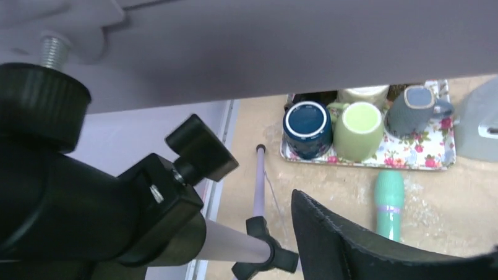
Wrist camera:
The navy mug @ column 307, row 125 or the blue-grey mug @ column 416, row 104 — which is the hand nearer to?
1. the navy mug
2. the blue-grey mug
-> 1
How much do the fingers need to go left or right to get in line with the light green mug @ column 358, row 127?
1. right: 19.3 cm
2. left: 19.3 cm
-> 1
Give the straight-line distance between the teal marker @ column 389, row 191 and the tool tip.
1. 37.1 cm
2. 19.9 cm
3. 69.3 cm
4. 10.6 cm
-> 1
From the tips of the fingers, how far forward along the approach axis is the light green mug @ column 358, row 127?
1. 36.3 cm
2. 13.4 cm
3. 59.6 cm
4. 22.1 cm
-> 4
